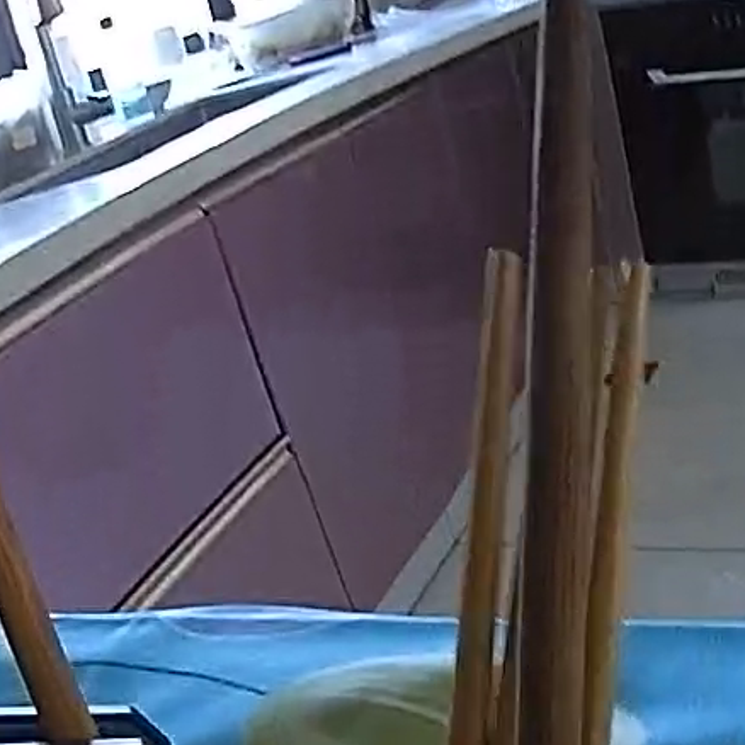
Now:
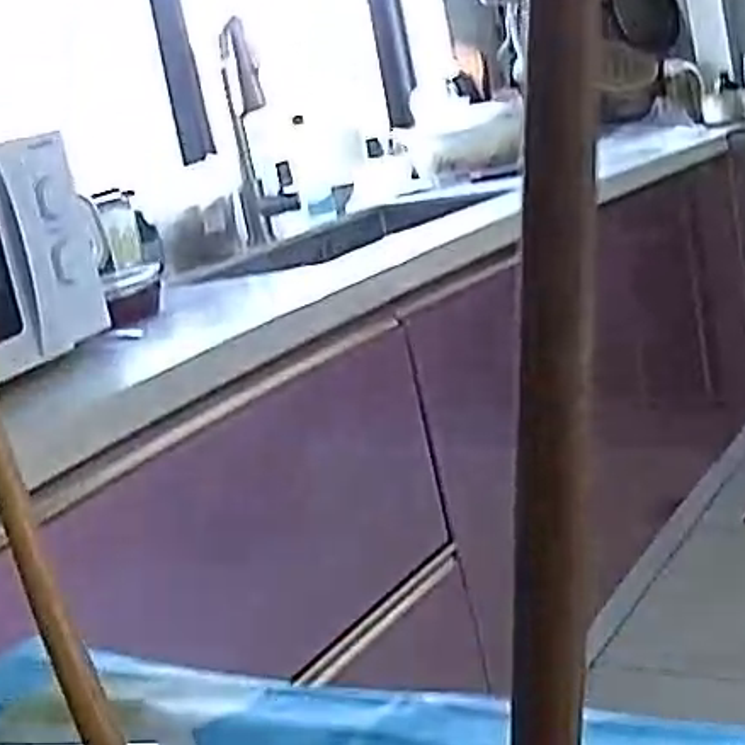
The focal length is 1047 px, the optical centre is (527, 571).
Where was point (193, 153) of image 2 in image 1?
[2, 70]
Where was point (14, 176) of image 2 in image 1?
out of view
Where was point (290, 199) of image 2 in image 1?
[102, 104]
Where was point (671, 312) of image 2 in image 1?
[509, 177]
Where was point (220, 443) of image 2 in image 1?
[19, 363]
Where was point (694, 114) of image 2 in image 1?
out of view
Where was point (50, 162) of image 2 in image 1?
out of view
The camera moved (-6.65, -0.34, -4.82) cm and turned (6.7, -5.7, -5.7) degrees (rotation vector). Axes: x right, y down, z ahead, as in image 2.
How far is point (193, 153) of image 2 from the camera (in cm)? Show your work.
Match in image 1: (2, 70)
Lens distortion: too large to triangulate
Depth by eye ≈ 178.6 cm
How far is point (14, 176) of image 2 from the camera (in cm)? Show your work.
Match in image 1: out of view, so can't triangulate
Depth by eye ≈ 92.2 cm
